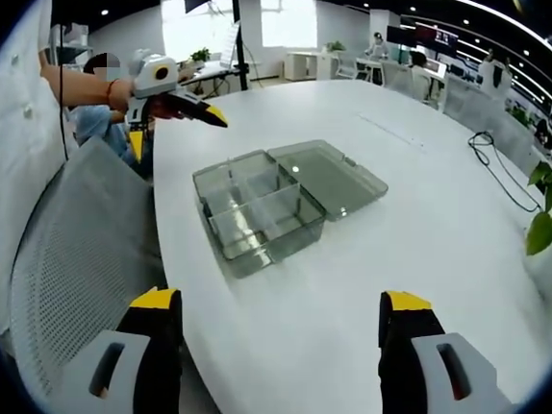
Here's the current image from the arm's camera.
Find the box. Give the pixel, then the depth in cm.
257,209, 22.8 cm
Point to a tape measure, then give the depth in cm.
no tape measure in this image
